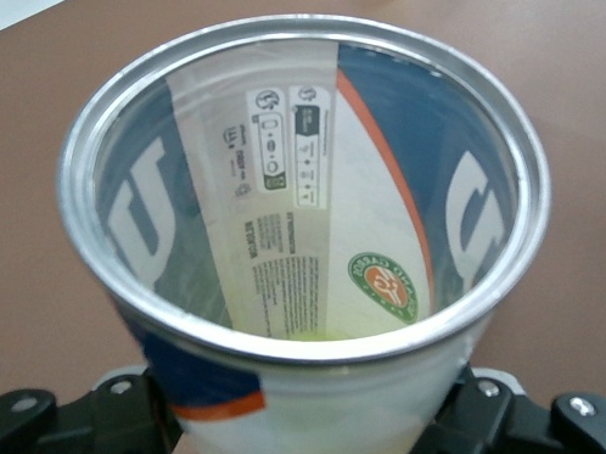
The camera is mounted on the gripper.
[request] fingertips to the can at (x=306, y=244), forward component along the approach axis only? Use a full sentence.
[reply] Counting only the direction the gripper points, the can at (x=306, y=244) is ahead of the jaw tips by 0.024 meters.
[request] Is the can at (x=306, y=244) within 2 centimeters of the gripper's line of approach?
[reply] no
